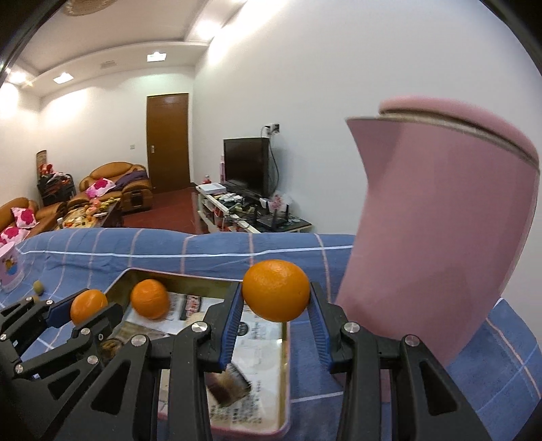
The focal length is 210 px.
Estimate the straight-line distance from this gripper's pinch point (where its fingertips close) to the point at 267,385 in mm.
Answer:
95

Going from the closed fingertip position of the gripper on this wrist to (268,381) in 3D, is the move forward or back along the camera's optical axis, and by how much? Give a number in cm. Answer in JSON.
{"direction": "forward", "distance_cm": 1.9}

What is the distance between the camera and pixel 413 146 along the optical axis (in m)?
0.070

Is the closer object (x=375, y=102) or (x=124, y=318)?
(x=124, y=318)

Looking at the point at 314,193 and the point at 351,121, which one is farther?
the point at 314,193

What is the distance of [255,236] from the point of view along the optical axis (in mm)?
275

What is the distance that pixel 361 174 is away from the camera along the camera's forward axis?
96.8 cm

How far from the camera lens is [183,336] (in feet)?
0.222

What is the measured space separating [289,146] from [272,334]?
1.400 meters

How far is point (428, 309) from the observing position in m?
0.078

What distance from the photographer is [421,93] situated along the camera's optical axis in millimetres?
552

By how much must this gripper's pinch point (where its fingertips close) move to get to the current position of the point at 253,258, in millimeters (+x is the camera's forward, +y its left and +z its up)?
(123, 25, 6)

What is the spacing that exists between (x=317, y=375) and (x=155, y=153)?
4463 mm

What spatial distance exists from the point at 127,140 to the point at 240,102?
2809 mm

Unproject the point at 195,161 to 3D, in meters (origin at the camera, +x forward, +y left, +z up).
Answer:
(3.810, 1.566, 1.438)

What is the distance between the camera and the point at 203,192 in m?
2.034

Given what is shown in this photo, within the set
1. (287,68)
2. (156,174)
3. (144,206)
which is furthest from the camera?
(156,174)

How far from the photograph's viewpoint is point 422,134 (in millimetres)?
64

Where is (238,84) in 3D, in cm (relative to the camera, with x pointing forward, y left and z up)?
(180.2, 36.9, 160.6)

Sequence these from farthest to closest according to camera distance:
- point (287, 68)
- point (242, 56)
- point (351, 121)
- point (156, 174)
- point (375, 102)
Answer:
point (156, 174), point (242, 56), point (287, 68), point (375, 102), point (351, 121)

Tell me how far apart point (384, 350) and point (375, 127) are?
3.97 inches

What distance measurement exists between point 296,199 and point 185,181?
3.461 meters

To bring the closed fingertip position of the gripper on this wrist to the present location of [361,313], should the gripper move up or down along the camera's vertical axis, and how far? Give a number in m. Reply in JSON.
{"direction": "down", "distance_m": 0.020}

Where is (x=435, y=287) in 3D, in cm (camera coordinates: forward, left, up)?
(7.4, -7.7, -2.6)

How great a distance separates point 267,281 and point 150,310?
0.166 meters

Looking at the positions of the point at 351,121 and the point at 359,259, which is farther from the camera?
the point at 359,259

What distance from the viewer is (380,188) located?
101 mm
